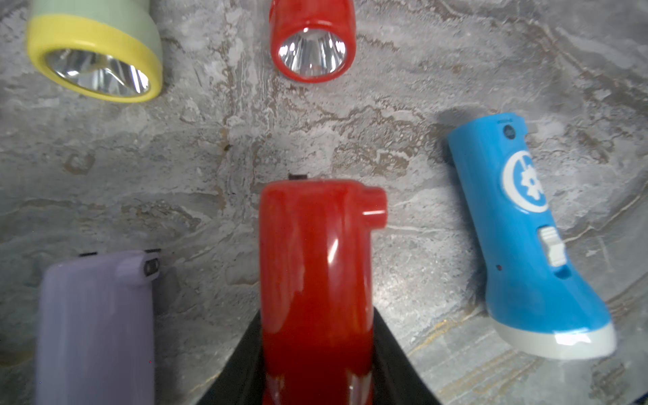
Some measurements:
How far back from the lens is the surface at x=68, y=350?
It's 0.09 meters away.

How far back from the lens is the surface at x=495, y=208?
It's 0.12 meters away.

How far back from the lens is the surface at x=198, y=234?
It's 0.13 meters away.

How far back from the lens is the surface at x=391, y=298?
It's 0.14 meters away.

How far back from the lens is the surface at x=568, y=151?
It's 0.16 meters away.

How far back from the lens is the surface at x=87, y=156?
It's 0.12 meters away.

